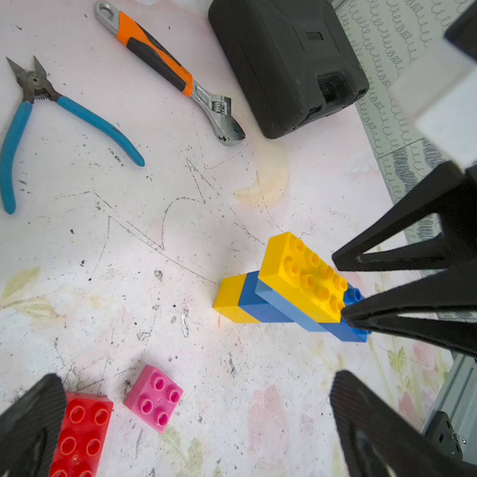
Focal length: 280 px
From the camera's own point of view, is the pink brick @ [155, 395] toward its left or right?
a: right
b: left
b
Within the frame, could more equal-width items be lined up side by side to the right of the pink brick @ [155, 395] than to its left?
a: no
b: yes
b
